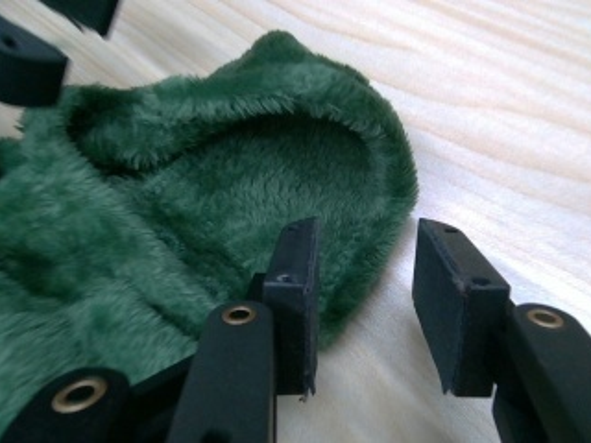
Straight-line distance, the fleece at (325, 157) to the spot at pixel (307, 331): 5.6cm.
Straight-line distance, the spot at pixel (327, 419) to the spot at pixel (464, 346): 6.0cm.
Straight-line distance, the spot at pixel (433, 386) to the spot at pixel (346, 274): 4.0cm.
Straight-line distance, the spot at pixel (403, 255) to the spot at pixel (440, 322): 5.3cm.
